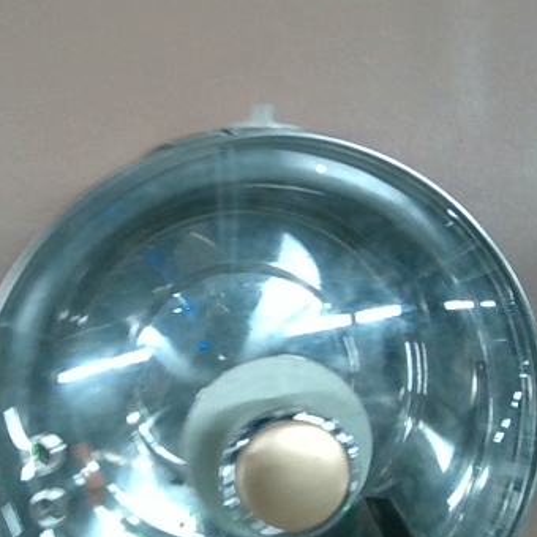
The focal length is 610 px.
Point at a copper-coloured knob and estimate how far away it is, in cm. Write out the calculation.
Pixel: (291, 474)
Opposite edges: (240, 450), (343, 501)
Apparent size = sqrt((343 - 240)**2 + (501 - 450)**2) = 115 px
True size ~ 3.8 cm
Depth = focal length * true size / apparent size = 610 * 3.8 / 115 = 20.2 cm
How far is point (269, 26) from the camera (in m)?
0.38
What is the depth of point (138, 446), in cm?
30.0
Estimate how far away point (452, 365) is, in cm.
28.1
